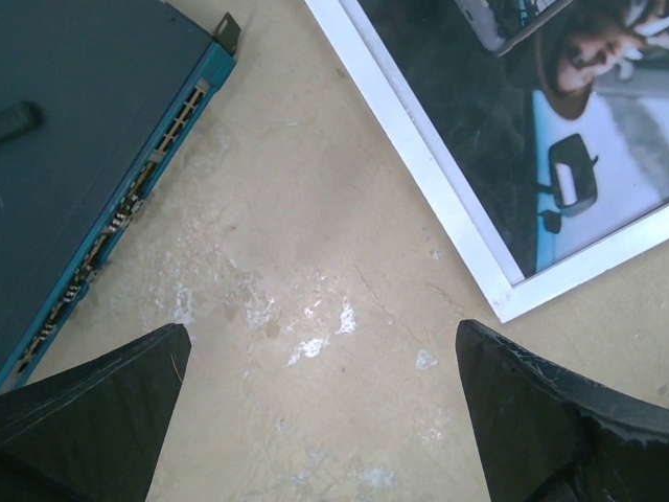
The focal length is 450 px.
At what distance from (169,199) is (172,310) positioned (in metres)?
0.091

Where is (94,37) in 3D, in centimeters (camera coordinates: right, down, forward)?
(-16.7, -14.9, 31.6)

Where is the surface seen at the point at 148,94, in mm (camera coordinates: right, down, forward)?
(-130, -109, 316)

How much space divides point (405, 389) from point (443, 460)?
6.9 cm

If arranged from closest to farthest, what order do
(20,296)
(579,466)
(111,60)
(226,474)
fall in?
(579,466) < (111,60) < (20,296) < (226,474)

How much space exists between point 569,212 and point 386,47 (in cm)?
18.7

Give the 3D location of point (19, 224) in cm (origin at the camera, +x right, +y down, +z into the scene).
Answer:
(-23.3, -2.0, 33.4)

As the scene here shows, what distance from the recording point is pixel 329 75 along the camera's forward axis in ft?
1.133

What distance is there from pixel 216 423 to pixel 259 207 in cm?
18.5

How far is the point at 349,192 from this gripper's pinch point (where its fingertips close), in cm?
21.7

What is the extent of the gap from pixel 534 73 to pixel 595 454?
0.325m

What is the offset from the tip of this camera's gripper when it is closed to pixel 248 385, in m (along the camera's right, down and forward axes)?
(-0.068, 0.085, 0.226)

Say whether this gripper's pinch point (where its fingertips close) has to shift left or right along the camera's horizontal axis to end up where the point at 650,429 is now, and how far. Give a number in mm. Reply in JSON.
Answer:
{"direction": "right", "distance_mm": 48}

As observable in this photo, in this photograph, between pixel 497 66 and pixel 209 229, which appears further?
pixel 209 229

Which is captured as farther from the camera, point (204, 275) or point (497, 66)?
point (204, 275)

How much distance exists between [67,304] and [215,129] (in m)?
0.186

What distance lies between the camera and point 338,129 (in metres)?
0.348

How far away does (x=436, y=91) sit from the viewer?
337mm

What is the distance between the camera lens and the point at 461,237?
0.342 meters

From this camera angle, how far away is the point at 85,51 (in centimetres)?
31.8

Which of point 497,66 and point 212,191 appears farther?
point 212,191

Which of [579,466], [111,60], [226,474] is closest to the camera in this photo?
[579,466]

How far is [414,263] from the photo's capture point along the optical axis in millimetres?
352

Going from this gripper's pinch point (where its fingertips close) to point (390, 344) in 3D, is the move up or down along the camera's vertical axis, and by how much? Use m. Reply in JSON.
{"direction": "down", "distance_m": 0.049}

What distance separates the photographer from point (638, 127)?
0.325 m

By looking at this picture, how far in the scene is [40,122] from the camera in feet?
1.068

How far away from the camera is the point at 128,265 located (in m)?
0.375
